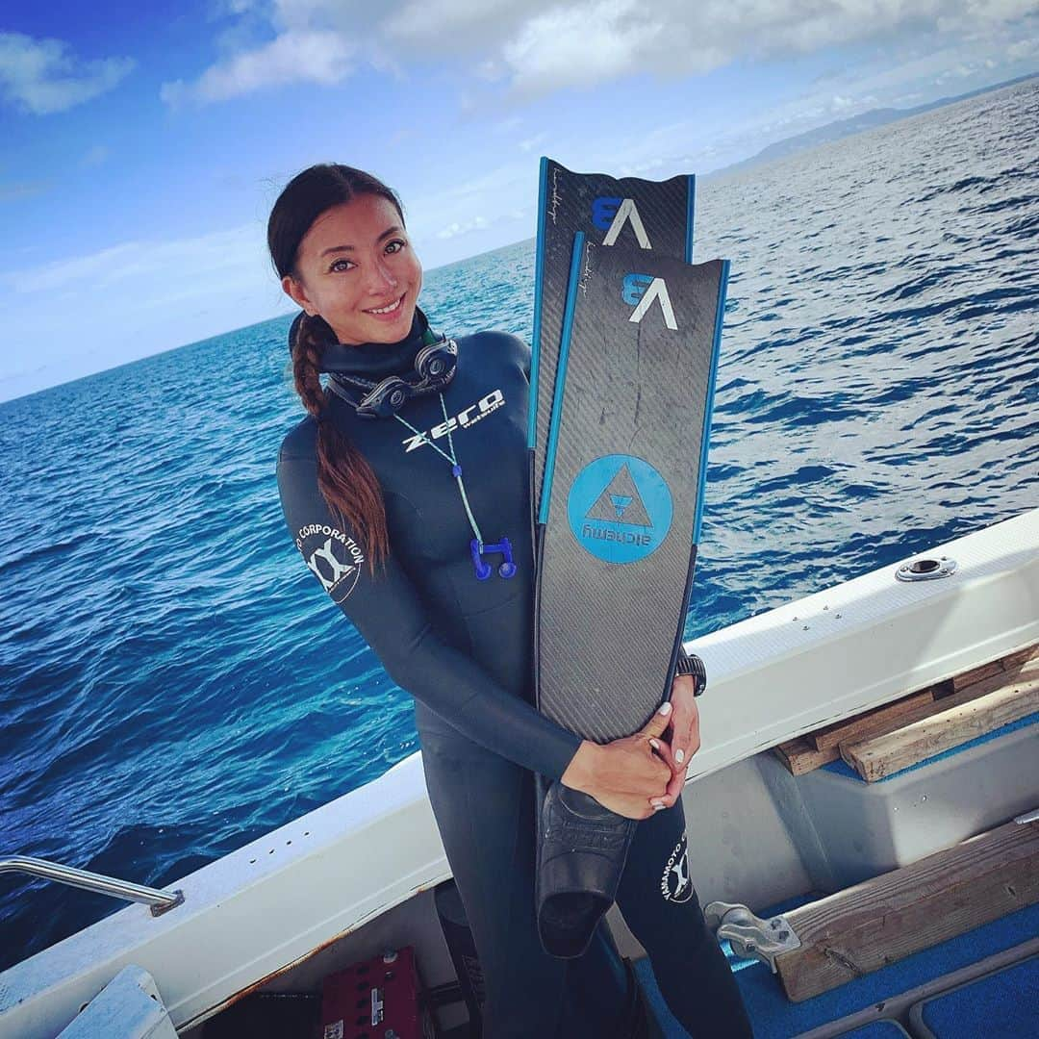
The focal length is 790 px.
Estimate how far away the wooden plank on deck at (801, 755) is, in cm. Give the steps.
Edges: (783, 766), (838, 747)
Physical size ≈ 14.6 cm
Size in pixels = sqrt((838 - 783)^2 + (766 - 747)^2) = 58 px
Depth = focal length * physical size / size in pixels = 790 * 14.6 / 58 = 198.9 cm
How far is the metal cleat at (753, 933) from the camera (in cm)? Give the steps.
Edges: (705, 910), (798, 948)
Physical size ≈ 24.7 cm
Size in pixels = sqrt((798 - 705)^2 + (948 - 910)^2) = 100 px
Depth = focal length * physical size / size in pixels = 790 * 24.7 / 100 = 195.1 cm
